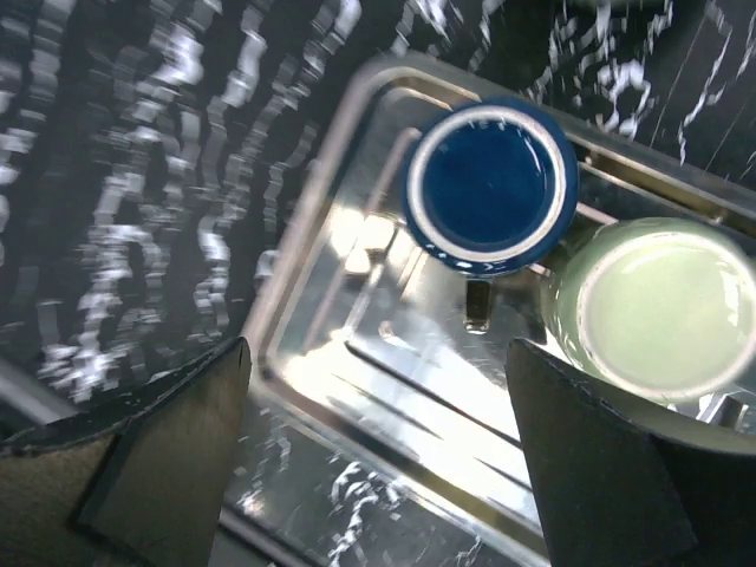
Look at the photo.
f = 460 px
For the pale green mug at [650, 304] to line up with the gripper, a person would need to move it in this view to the left.
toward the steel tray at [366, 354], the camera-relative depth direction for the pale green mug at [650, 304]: farther
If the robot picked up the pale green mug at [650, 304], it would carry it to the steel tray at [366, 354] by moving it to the left in the frame.
